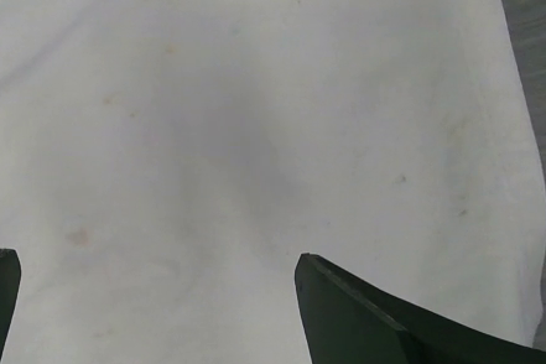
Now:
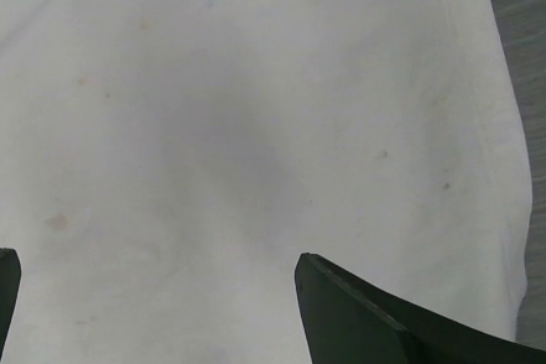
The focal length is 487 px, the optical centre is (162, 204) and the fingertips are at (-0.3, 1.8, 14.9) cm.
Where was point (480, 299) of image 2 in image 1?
[496, 324]
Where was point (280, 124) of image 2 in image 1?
[299, 147]
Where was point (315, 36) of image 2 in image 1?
[335, 64]
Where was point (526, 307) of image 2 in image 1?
[542, 334]
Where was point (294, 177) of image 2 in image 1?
[311, 199]
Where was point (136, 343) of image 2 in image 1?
[153, 357]
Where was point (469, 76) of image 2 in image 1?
[487, 105]
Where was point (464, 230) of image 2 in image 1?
[481, 257]
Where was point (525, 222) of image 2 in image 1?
[541, 249]
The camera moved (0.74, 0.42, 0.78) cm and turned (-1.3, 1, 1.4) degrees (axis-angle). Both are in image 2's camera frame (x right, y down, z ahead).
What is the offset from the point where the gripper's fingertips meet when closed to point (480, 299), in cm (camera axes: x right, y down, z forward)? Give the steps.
Match in image 1: (496, 324)
Lens distortion: small
With the camera's turn undone = (496, 324) rotated by (1.3, -1, -1.4) degrees = (485, 303)
Disparity in x = 485 - 480 = 5 px, too small to triangulate
Depth ≈ 25.6 cm
Right of the camera ≈ 17.0 cm
Down from the camera ≈ 5.0 cm
From the fingertips = (right, down, depth) - fingertips = (17.0, 5.0, 25.6) - (-0.3, 1.8, 14.9) = (17.3, 3.2, 10.7) cm
Between the fingers? no
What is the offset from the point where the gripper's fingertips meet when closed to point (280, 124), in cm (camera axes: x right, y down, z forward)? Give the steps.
Match in image 1: (299, 147)
Lens distortion: small
With the camera's turn undone = (299, 147) rotated by (1.3, -1, -1.4) degrees = (289, 133)
Disparity in x = 289 - 280 = 9 px, too small to triangulate
Depth ≈ 26.9 cm
Right of the camera = (x - centre x) × depth / focal length = (280 - 162) × 26.9 / 487 = 6.5 cm
Down from the camera = (y - centre y) × depth / focal length = (124 - 204) × 26.9 / 487 = -4.4 cm
From the fingertips = (right, down, depth) - fingertips = (6.5, -4.4, 26.9) - (-0.3, 1.8, 14.9) = (6.8, -6.2, 12.0) cm
Between the fingers? no
